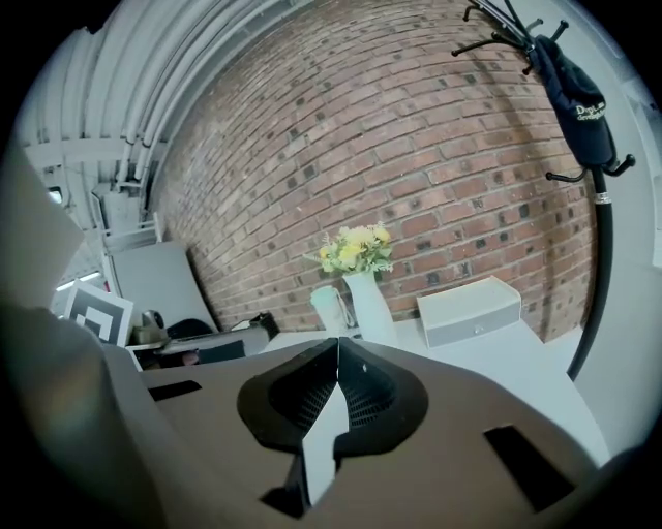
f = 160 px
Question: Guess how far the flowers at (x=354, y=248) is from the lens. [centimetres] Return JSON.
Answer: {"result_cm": 34.3}

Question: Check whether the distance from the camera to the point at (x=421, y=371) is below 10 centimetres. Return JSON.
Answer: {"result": true}

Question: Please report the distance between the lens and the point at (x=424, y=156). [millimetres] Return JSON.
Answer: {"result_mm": 359}

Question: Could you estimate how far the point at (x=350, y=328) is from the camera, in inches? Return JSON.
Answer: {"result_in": 22.1}

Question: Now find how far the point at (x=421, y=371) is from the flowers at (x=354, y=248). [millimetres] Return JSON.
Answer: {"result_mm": 295}

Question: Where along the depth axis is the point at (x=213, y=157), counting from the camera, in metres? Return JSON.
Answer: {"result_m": 0.629}

